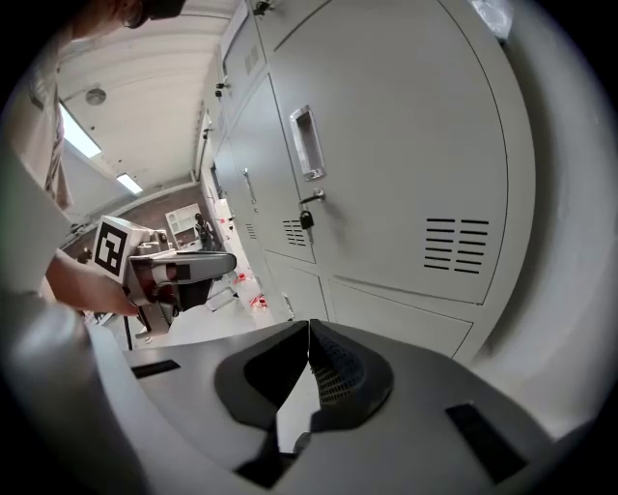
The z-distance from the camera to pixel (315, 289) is 14.0 inches.
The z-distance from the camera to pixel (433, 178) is 4.2 inches.
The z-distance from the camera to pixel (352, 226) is 8.0 inches.
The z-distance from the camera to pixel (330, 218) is 8.9 inches.
